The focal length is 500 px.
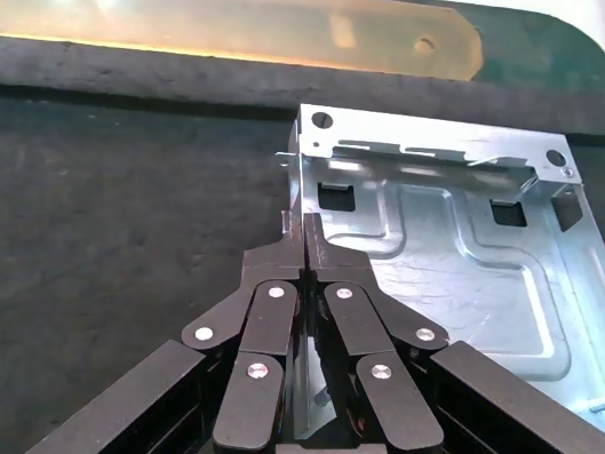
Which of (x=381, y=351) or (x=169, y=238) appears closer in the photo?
(x=381, y=351)

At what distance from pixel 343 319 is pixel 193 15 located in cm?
17.1

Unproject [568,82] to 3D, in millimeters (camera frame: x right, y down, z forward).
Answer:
(129, -70, 249)

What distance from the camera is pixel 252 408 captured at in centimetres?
7.9

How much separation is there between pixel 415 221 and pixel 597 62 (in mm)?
151

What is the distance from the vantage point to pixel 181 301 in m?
0.181

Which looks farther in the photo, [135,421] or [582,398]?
[582,398]

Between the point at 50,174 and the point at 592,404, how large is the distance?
20.8cm

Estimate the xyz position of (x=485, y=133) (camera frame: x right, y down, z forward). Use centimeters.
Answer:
(6.7, -3.5, 18.9)

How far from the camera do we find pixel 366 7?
23.9 centimetres

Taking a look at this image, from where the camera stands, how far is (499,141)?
189 millimetres

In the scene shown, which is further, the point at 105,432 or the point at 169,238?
the point at 169,238

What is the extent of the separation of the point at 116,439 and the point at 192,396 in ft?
0.062

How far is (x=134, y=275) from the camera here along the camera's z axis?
0.591 feet

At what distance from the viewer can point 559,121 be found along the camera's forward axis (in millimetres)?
232

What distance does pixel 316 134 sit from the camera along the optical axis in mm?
174

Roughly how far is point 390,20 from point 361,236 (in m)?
0.118

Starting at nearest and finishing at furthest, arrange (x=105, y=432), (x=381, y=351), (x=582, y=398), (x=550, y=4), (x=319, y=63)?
(x=105, y=432) → (x=381, y=351) → (x=582, y=398) → (x=319, y=63) → (x=550, y=4)

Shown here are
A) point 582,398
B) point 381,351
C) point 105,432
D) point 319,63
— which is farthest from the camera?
point 319,63

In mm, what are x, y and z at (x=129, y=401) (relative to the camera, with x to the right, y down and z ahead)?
(-28, 29, 80)

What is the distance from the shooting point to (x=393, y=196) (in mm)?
191

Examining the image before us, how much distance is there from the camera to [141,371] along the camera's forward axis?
0.088 metres

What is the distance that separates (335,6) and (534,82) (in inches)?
4.01
